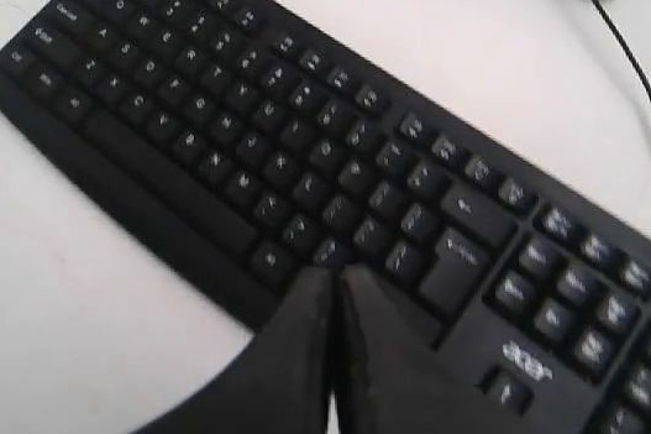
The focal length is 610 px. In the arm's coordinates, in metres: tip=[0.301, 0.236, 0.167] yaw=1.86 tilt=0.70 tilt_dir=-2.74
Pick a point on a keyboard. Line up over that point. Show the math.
Keyboard: pixel (243, 144)
Where the gripper would land: (353, 366)
Offset right in the picture ≈ -0.056 m
Offset up in the picture ≈ 0.109 m
Picture right, in the arm's axes = (cos(yaw), sin(yaw)) = (cos(1.86), sin(1.86)) = (-0.285, 0.958)
Picture up, in the arm's axes = (-sin(yaw), cos(yaw)) = (-0.958, -0.285)
Move = offset right × picture right + offset up × picture up = -0.056 × (-0.285, 0.958) + 0.109 × (-0.958, -0.285) = (-0.088, -0.085) m
Goal = tip + move = (0.301, 0.236) + (-0.088, -0.085) = (0.213, 0.151) m
Distance to move = √((-0.088)² + (-0.085)²) = 0.122 m
Lined up before the move (within 0.02 m)? 0.122 ≥ 0.02, so no
